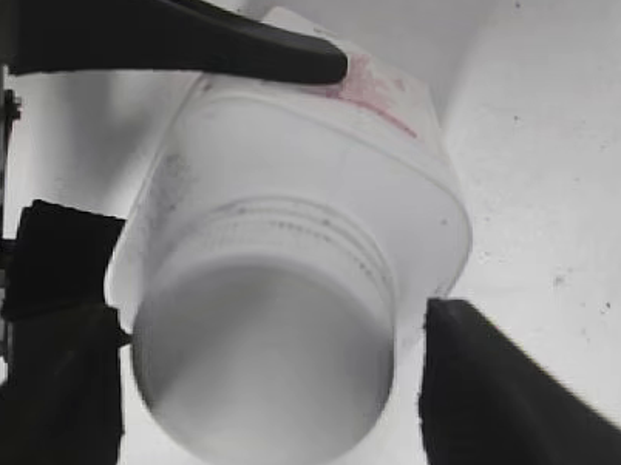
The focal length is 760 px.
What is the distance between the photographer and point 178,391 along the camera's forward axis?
113mm

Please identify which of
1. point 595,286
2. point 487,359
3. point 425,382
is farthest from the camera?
point 595,286

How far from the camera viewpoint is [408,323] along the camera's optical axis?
13.0cm

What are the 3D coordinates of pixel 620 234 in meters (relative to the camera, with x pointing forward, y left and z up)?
(0.226, -0.090, 0.000)

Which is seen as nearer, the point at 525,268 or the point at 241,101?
the point at 241,101

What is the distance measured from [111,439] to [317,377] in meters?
0.032

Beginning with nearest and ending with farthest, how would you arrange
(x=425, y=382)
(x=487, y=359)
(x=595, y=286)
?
(x=487, y=359) < (x=425, y=382) < (x=595, y=286)

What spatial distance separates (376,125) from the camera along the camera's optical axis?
13.5 centimetres

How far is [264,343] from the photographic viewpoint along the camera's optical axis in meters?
0.108

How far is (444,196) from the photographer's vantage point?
0.130 meters

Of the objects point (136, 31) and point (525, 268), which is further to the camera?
point (525, 268)

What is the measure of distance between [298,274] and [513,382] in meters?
0.031

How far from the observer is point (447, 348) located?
106mm

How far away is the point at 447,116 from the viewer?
0.219 metres

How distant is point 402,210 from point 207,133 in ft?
0.114

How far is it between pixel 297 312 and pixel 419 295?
3.2 centimetres

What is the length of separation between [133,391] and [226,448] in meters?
0.163

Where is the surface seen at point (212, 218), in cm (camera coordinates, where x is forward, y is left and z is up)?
(11.7, 1.5, 0.2)

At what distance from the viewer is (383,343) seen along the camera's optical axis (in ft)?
0.356

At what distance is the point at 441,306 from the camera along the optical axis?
0.375 feet

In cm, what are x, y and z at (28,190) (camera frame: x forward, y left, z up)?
(24.5, 9.2, 1.4)

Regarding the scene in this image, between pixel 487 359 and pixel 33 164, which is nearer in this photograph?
pixel 487 359

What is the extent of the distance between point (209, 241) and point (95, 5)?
0.053 m
